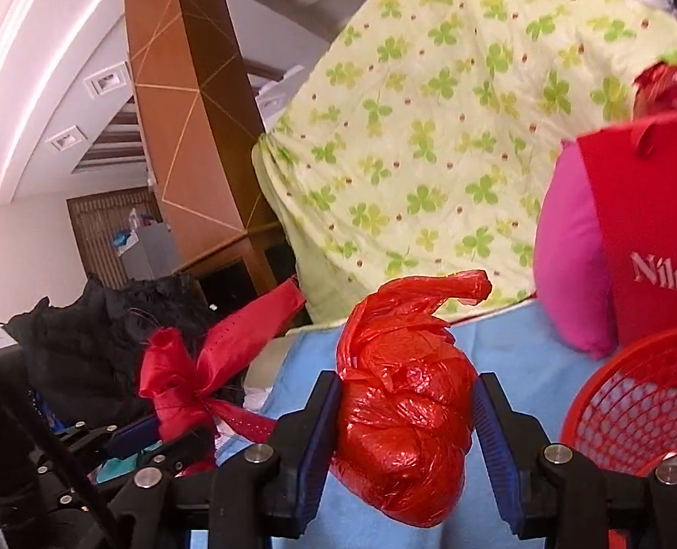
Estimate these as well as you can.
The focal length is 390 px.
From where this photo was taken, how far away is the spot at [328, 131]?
130.9 cm, roughly.
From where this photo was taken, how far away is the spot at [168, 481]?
7.0 cm, roughly.
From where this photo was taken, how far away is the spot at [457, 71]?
105.7 cm, roughly.
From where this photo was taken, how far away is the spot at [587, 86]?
58.1 cm, roughly.
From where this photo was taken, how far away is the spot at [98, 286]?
103.7 cm, roughly.
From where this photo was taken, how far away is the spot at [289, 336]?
122.9 cm, roughly.
